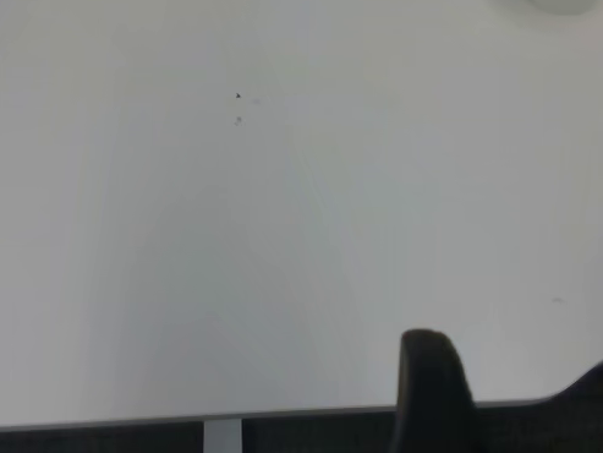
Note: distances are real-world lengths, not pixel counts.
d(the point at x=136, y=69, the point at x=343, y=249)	22.2 centimetres
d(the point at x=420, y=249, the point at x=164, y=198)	18.5 centimetres
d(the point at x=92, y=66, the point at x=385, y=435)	86.7 centimetres
